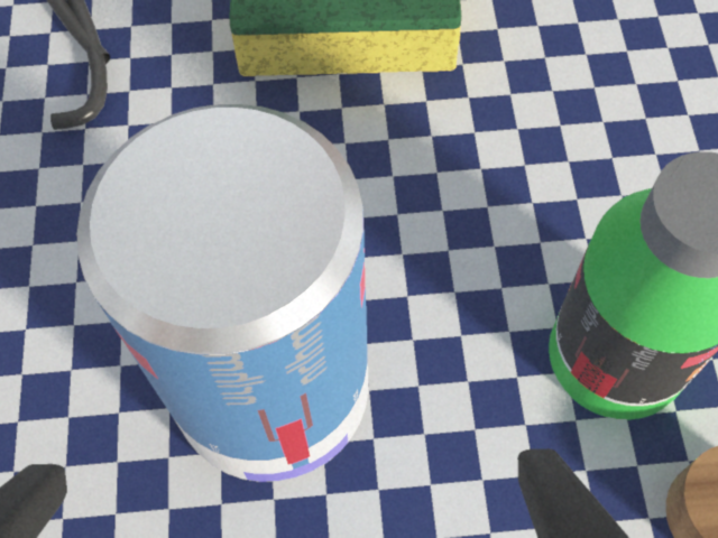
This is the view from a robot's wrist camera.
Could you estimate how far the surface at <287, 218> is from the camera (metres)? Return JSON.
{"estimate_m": 0.208}
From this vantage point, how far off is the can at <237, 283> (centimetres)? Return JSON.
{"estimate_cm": 20.1}
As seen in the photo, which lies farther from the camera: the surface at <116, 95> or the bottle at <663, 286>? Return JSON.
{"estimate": "surface at <116, 95>"}
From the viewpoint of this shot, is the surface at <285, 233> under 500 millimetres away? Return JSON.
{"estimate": true}
